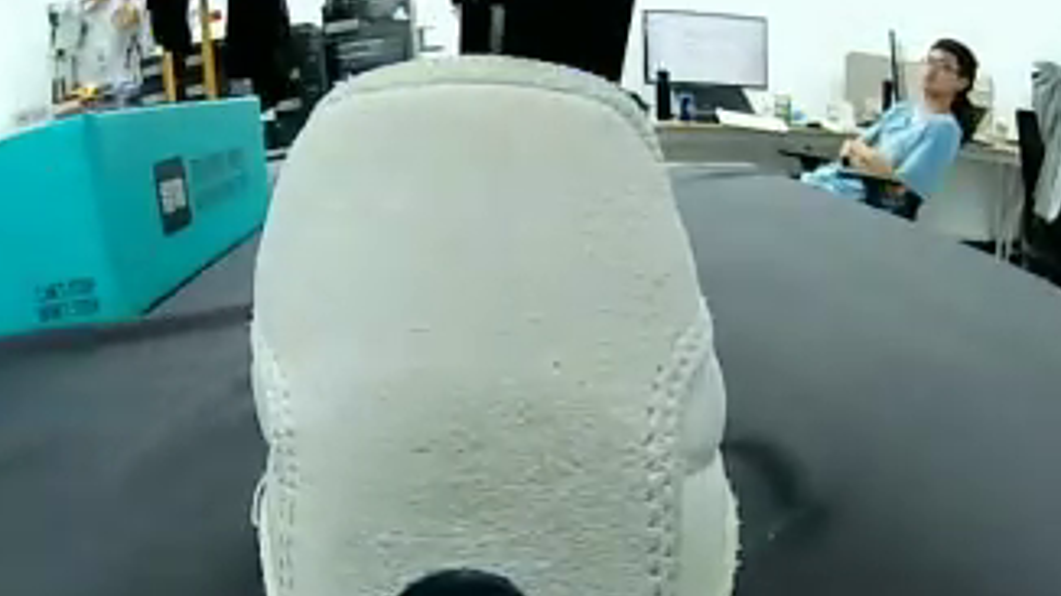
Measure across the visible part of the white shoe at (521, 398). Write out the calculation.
True span ≈ 5.8 cm
Opposite edges: (258, 398), (724, 398)
Span in the image = 724 − 258 = 466 px
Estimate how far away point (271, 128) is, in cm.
249.1
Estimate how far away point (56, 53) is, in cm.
271.3
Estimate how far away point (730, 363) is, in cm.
29.0
